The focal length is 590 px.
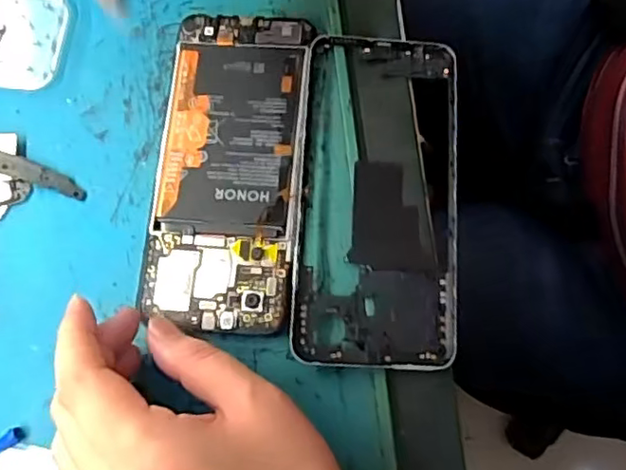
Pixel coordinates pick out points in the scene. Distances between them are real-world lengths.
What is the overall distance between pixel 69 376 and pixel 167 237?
0.089 m

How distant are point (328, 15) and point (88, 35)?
0.132m

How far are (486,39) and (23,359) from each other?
0.484m

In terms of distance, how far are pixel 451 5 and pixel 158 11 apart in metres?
0.382

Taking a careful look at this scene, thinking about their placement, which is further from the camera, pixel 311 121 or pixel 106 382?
pixel 311 121

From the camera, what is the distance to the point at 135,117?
0.320 metres

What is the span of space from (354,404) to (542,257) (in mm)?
269

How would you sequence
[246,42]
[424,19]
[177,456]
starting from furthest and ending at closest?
[424,19] → [246,42] → [177,456]

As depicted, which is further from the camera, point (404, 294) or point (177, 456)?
point (404, 294)

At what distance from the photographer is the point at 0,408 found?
29.4 cm

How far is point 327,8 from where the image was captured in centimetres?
31.7

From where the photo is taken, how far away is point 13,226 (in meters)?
0.311

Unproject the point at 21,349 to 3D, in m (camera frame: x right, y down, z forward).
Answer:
(-0.141, 0.056, 0.299)

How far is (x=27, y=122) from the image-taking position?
323 millimetres

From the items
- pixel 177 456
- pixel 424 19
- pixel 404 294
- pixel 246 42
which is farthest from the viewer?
pixel 424 19

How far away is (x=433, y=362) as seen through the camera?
27.5cm

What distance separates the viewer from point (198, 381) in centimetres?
24.2

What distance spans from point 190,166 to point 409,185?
0.111 metres

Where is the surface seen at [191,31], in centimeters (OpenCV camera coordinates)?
(-6.5, -10.9, 31.8)

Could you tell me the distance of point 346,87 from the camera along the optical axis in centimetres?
30.9

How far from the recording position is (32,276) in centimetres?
30.6

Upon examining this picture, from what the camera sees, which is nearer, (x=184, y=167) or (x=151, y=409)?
(x=151, y=409)

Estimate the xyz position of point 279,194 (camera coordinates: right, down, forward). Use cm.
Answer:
(-1.6, -2.0, 28.7)
